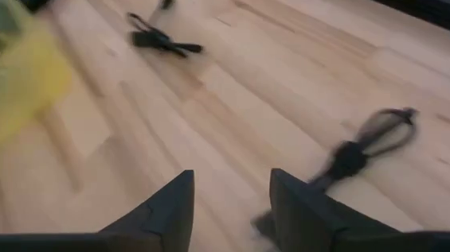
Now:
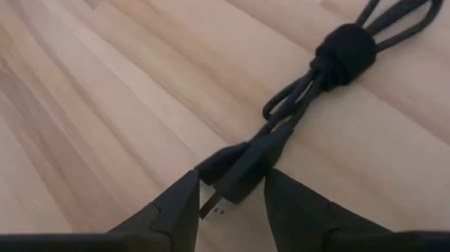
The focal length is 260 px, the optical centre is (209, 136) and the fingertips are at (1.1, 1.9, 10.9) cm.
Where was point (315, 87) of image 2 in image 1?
[329, 176]
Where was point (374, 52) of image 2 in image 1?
[364, 158]
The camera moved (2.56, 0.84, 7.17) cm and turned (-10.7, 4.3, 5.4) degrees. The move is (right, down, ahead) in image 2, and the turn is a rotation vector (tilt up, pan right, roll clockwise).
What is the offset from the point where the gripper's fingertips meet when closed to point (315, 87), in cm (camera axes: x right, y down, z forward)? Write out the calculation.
Match in image 1: (329, 176)
Lens distortion: small
With the camera's turn undone = (329, 176) rotated by (10.7, -4.3, -5.4) degrees = (306, 117)
Shift in y = 117 - 87 = 30 px
Pixels from centre = 117 - 136 = -19 px
Depth = (focal length × move down - pixels from centre × move ahead) / shift = (260 × 0.84 - (-19) × 7.17) / 30 = (218.4 - (-136.23)) / 30 = 354.63 / 30 = 11.8 cm
Right of the camera = (x - centre x) × depth / focal length = (315 - 209) × 11.8 / 260 = 4.8 cm
Down from the camera = (y - centre y) × depth / focal length = (87 - 136) × 11.8 / 260 = -2.2 cm
Offset = (right, down, depth) - fingertips = (4.8, -2.2, 11.8) - (1.1, 1.9, 10.9) = (3.7, -4.1, 0.9) cm
Would closing now pinch that exact spot? no
